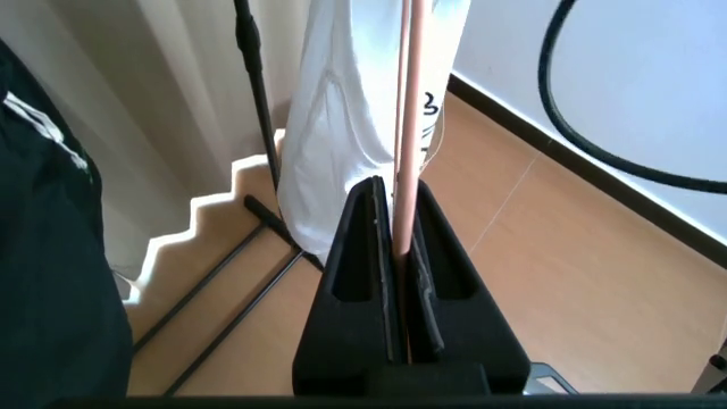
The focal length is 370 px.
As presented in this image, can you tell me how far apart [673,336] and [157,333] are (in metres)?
1.63

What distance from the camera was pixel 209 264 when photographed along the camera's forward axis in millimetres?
1226

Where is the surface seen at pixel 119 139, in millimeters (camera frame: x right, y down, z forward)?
(-557, -150, 850)

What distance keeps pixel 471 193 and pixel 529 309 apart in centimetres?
44.7

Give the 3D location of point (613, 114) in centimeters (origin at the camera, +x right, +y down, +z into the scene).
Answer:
(85.6, -30.2, 123.2)

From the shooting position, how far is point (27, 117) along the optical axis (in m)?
0.40

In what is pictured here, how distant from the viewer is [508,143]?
150.9 centimetres

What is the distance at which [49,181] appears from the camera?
0.42 m

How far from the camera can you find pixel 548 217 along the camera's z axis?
1358mm

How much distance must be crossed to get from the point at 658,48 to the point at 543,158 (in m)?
0.53

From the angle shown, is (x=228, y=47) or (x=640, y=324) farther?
(x=640, y=324)

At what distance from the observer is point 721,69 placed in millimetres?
973

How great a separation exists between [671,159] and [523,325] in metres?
0.74

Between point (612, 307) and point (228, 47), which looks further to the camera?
point (612, 307)

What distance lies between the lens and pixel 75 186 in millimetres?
481

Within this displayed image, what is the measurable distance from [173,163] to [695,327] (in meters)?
1.74

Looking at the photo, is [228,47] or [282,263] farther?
[282,263]

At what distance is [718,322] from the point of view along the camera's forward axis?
3.997ft

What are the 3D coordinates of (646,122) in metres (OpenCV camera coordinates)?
(0.927, -0.263, 1.179)

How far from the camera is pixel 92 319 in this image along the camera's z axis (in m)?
0.44

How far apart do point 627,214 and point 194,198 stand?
1598 millimetres
